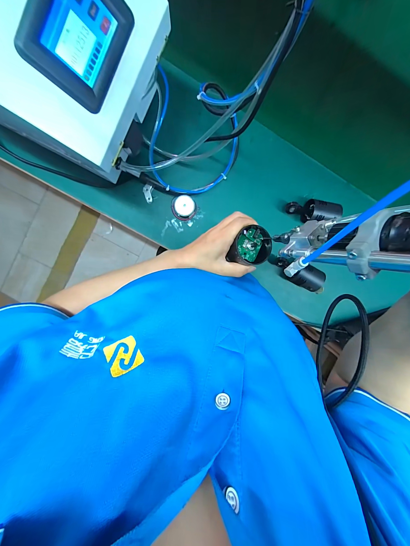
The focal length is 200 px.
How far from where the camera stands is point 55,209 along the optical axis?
3.705ft

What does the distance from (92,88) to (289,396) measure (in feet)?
1.231

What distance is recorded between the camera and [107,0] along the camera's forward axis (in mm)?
214

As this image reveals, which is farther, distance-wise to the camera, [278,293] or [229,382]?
[278,293]

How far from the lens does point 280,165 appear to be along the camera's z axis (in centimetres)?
46.5

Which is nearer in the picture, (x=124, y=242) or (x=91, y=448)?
(x=91, y=448)

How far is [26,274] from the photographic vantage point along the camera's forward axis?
1.147 metres

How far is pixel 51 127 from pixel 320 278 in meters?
0.536

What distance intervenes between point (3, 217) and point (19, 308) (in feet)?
4.660

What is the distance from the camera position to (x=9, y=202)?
47.02 inches

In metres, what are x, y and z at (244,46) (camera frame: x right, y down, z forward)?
(0.076, -0.438, 0.393)

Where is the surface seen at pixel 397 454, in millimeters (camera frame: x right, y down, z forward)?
(177, 167, 187)

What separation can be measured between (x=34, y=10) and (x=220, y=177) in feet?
1.089

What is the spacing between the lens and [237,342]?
0.178 meters

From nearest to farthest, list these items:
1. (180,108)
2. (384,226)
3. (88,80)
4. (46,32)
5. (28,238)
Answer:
(384,226) < (46,32) < (88,80) < (180,108) < (28,238)

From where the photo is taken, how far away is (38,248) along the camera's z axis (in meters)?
1.134

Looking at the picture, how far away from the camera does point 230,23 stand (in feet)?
1.212

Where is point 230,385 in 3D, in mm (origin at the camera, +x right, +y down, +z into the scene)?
(19, 83, 150)

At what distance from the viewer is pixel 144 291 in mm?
189

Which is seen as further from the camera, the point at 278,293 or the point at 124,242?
the point at 124,242

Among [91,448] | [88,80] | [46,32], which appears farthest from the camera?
[88,80]

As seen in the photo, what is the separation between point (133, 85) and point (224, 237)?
0.754 ft

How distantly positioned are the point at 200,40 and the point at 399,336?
56.7cm
